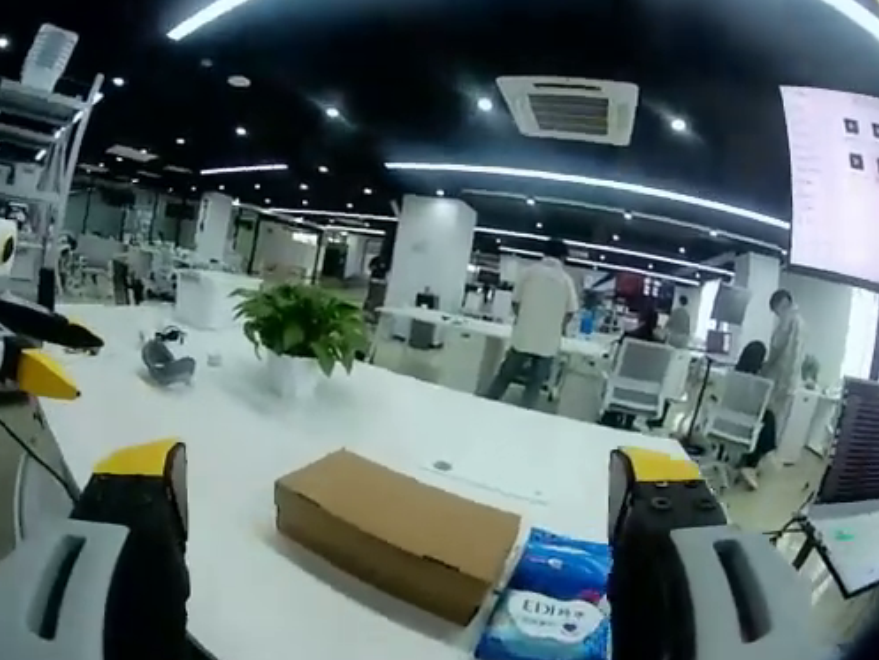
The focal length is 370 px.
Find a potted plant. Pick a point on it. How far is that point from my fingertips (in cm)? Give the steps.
Where the fingertips would meet: at (419, 435), depth ≈ 12.8 cm
Potted plant: at (310, 333), depth ≈ 90.8 cm
Ahead = object depth - fingertip depth = 90.8 - 12.8 = 78.0 cm
Right of the fingertips ≈ -20.6 cm
Down from the fingertips ≈ 6.8 cm
Straight-line distance = sqrt(ahead^2 + right^2 + down^2) = sqrt(78.0^2 + (-20.6)^2 + 6.8^2) = 81.0 cm
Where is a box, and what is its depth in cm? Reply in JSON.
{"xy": [427, 545], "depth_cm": 33.7}
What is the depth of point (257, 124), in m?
3.950
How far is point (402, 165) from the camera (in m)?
4.510
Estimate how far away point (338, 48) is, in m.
2.361
